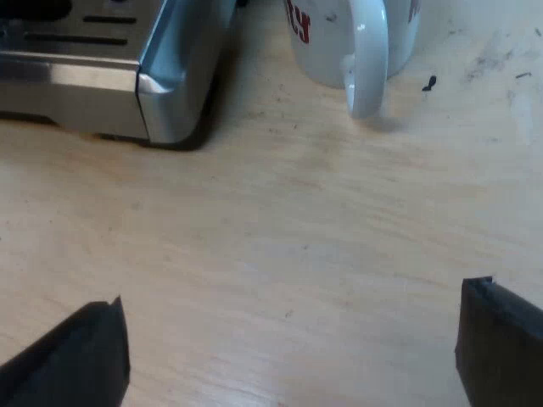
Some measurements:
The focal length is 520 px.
how far away is the worktop at 279,221 from the point at 42,110
A) 33.7 cm
B) 145.0 cm
C) 69.9 cm
D) 16.3 cm
D
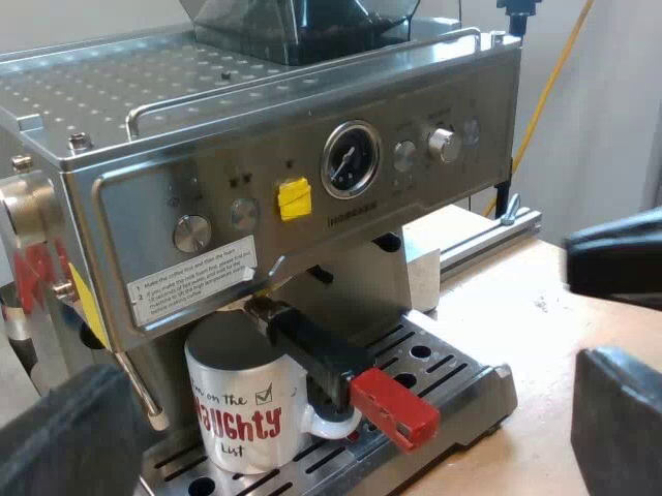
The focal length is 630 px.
how far away is the yellow tag at 295,198 from the holder at 321,350
A) 15.3 cm
B) 4.6 cm
C) 27.8 cm
D) 8.4 cm
D
